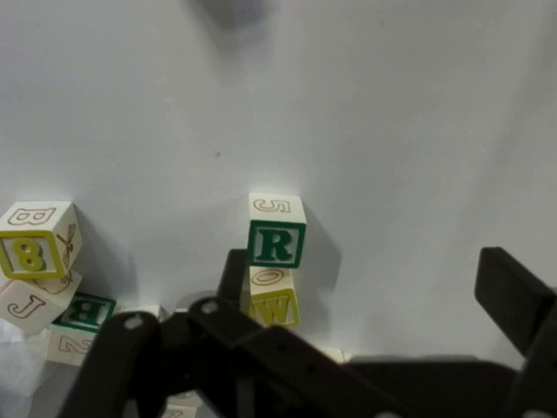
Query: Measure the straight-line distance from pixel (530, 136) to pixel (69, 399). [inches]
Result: ~9.7 inches.
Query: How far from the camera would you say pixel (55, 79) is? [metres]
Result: ~0.205 metres.
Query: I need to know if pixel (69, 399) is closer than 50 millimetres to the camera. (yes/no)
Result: No.
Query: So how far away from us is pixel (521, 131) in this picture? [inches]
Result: ~9.2 inches.
